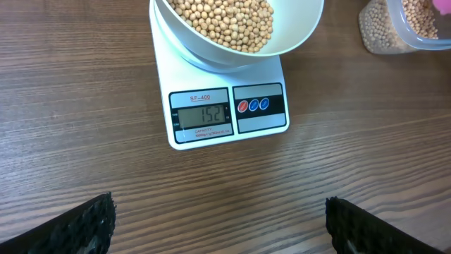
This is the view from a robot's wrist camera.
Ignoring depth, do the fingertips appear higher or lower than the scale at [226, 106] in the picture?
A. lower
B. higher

A

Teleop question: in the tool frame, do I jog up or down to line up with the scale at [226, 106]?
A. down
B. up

A

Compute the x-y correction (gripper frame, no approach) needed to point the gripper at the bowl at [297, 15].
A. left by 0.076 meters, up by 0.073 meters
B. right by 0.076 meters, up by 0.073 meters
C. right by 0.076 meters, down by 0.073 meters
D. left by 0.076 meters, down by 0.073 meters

B

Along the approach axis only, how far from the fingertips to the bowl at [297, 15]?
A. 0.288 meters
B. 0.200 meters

B

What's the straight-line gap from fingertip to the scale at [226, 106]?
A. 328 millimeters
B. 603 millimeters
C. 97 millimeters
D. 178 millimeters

D

